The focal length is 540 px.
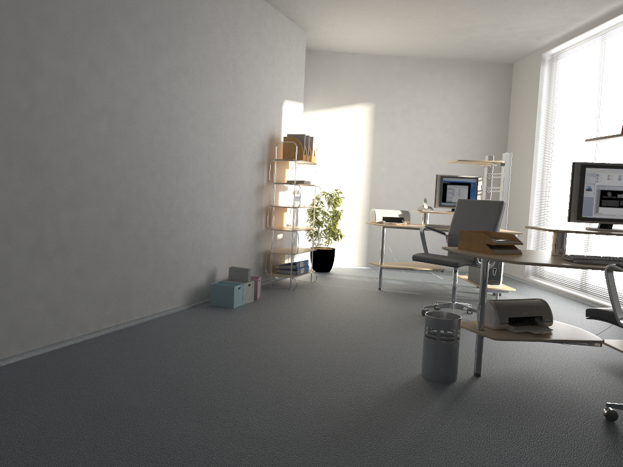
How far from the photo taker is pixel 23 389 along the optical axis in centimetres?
269

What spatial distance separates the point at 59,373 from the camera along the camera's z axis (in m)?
2.93

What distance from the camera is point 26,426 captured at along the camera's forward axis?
7.51 ft

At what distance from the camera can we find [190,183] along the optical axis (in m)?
4.59

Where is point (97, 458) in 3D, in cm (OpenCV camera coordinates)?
(-81, 86, 205)

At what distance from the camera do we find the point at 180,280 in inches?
179

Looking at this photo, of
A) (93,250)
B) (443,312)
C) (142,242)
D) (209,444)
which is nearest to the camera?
(209,444)

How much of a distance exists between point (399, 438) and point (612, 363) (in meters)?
2.06

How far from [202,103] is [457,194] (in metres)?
3.02

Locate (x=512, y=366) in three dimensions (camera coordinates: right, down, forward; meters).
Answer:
(1.27, 0.85, 3.42)

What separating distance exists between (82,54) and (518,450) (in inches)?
130

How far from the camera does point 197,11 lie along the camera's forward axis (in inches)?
178

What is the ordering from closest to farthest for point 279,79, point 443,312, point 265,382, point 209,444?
point 209,444 → point 265,382 → point 443,312 → point 279,79

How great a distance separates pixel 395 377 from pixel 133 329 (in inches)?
76.4

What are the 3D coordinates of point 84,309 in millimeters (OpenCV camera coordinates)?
(-1508, 508, 3589)

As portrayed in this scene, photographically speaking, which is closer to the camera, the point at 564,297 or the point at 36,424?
the point at 36,424

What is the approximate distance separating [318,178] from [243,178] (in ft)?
7.52

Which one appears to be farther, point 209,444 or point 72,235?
point 72,235

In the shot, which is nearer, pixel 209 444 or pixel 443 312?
pixel 209 444

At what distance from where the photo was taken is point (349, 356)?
349cm

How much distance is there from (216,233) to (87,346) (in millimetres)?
1829

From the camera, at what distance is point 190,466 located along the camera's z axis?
2.03 meters

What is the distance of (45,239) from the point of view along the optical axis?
326 centimetres
